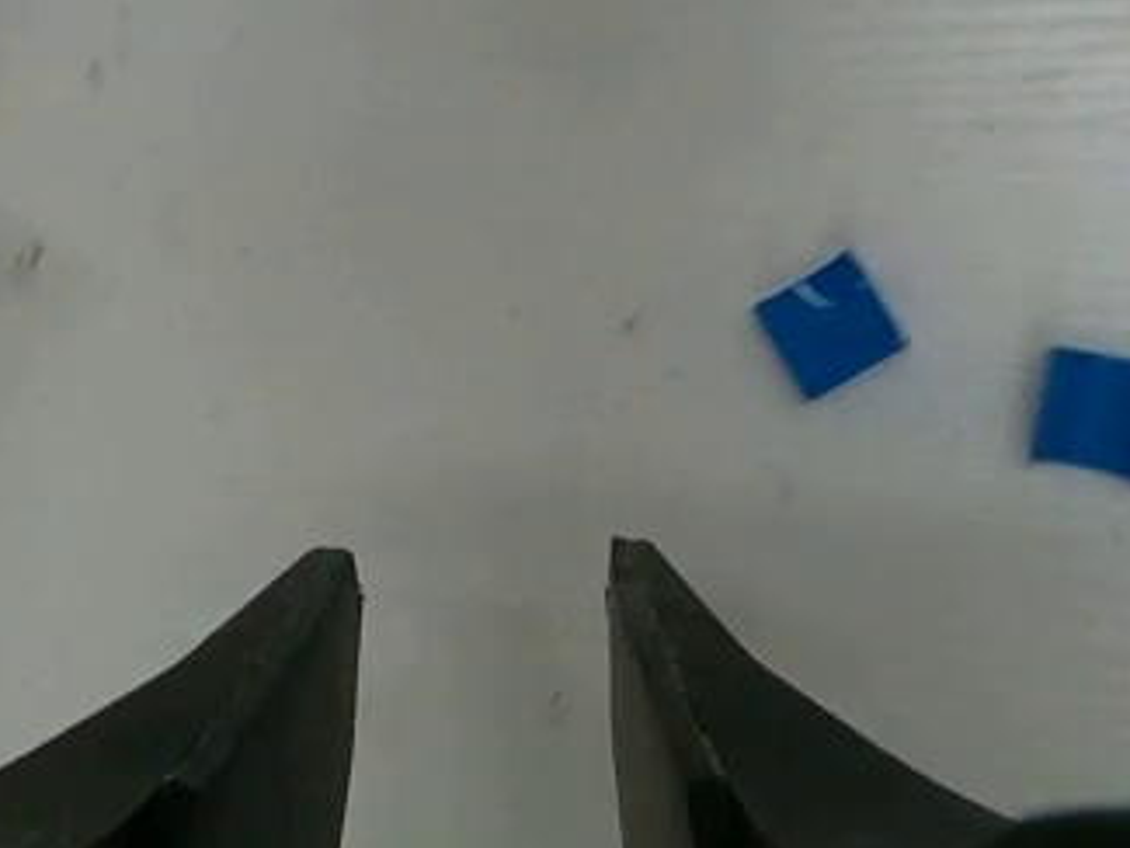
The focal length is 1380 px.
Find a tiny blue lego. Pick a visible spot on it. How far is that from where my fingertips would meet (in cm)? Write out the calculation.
Where the fingertips would meet: at (480, 573), depth ≈ 14.9 cm
Tiny blue lego: at (825, 324), depth ≈ 19.1 cm
Ahead = object depth − fingertip depth = 19.1 − 14.9 = 4.2 cm
Right of the fingertips ≈ 4.6 cm
Down from the fingertips ≈ -2.9 cm
Distance = √(ahead² + right² + down²) = √(4.2² + 4.6² + (-2.9)²) = 6.9 cm
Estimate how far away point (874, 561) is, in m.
0.197
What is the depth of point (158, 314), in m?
0.233
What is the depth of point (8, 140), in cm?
24.0
